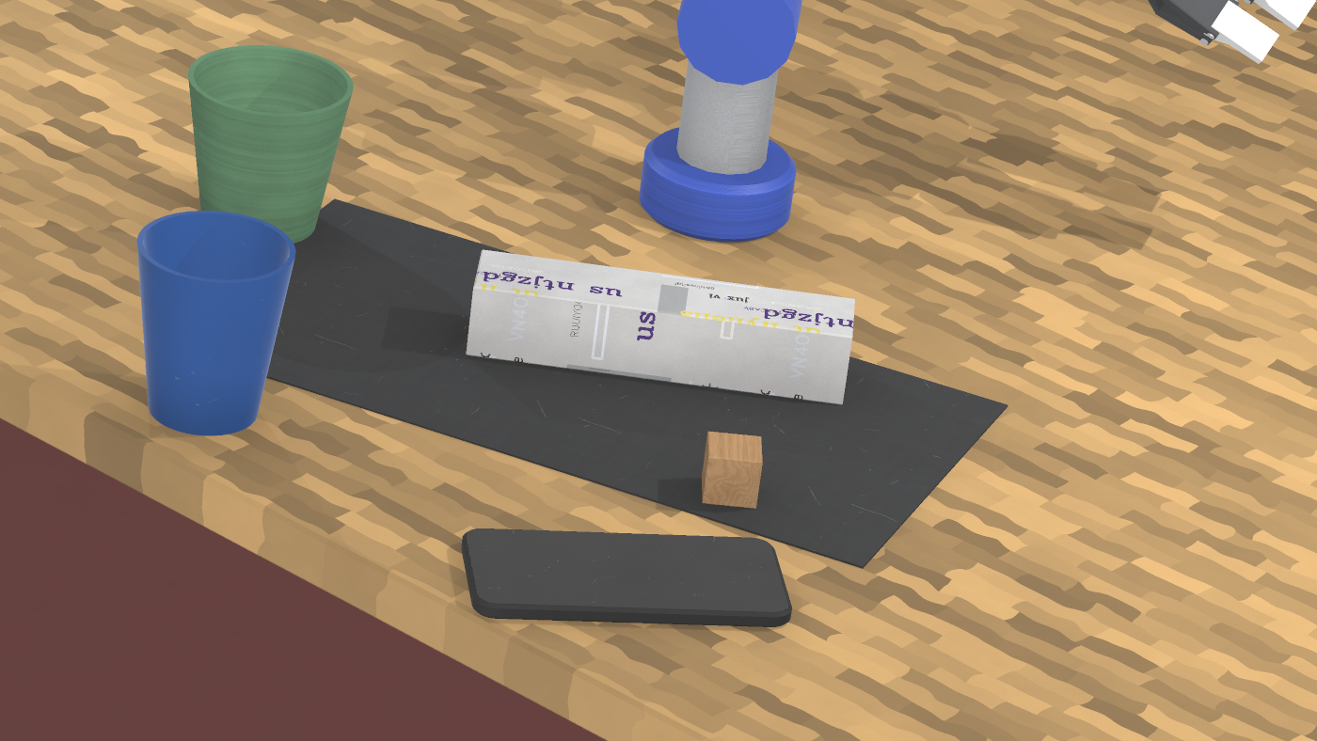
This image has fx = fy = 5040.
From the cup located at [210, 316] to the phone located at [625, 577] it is twenty-five centimetres.
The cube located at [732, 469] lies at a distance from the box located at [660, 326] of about thirteen centimetres.
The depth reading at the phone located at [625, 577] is two hundred forty-three centimetres.
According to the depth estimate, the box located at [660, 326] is two hundred sixty-one centimetres from the camera.
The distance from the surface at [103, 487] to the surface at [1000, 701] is two hundred centimetres.
